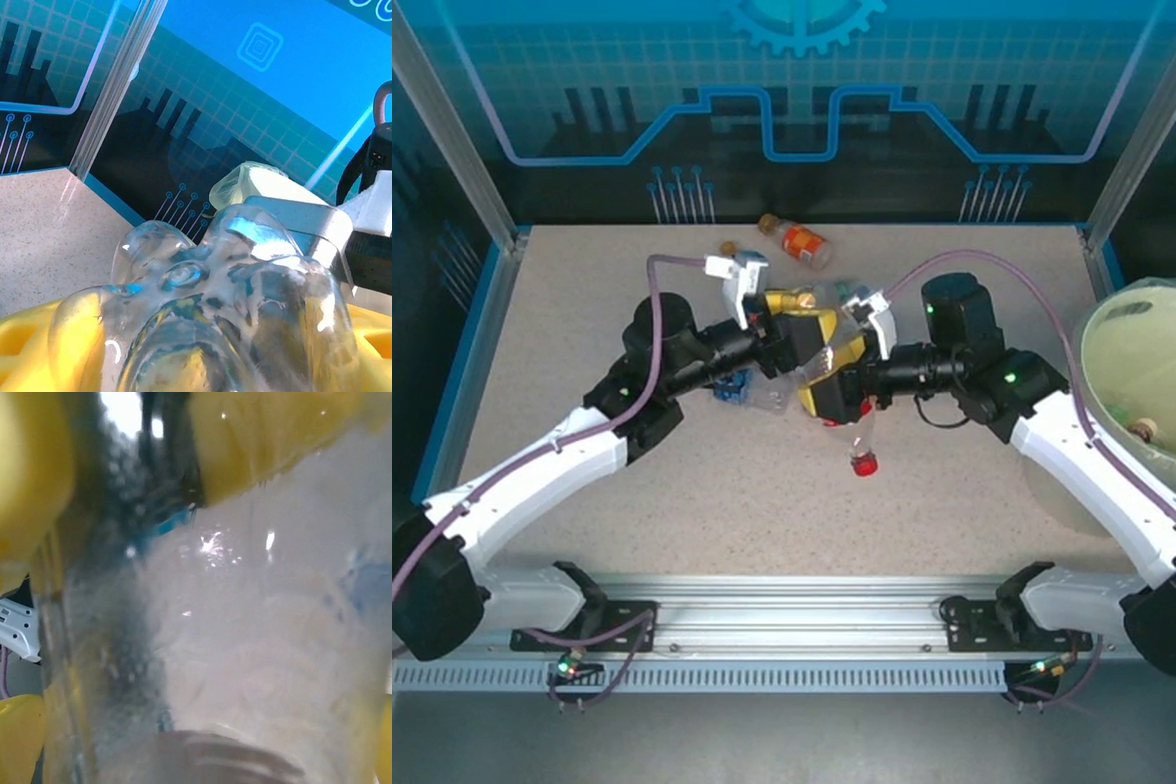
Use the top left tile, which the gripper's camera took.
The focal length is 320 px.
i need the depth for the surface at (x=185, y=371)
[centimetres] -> 5.6 centimetres.
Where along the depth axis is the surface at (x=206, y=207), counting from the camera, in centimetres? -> 74.5 centimetres.
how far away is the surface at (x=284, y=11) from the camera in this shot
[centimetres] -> 59.9 centimetres.
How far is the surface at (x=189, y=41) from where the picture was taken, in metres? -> 0.688 metres.
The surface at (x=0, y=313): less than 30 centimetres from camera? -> Nope.
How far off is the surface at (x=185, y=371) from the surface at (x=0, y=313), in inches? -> 16.3 inches.
